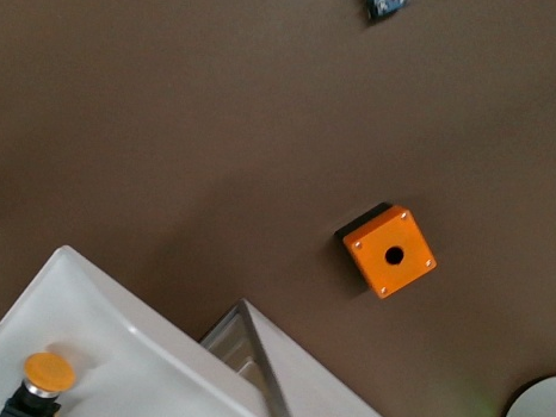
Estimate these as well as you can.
- How wide is the yellow button at column 49, row 372 where the fingers would close on it in metres?
- 0.036 m.
- How far is the orange box from me, looking through this camera in metres?
- 0.524 m.
- Hey, how wide's the orange box in metres?
- 0.077 m.
- How much is the distance from the orange box at column 390, row 253 to the yellow button at column 49, row 372 in metres?
- 0.382 m.
- depth of the yellow button at column 49, row 372
I need it in metres.
- 0.346 m.
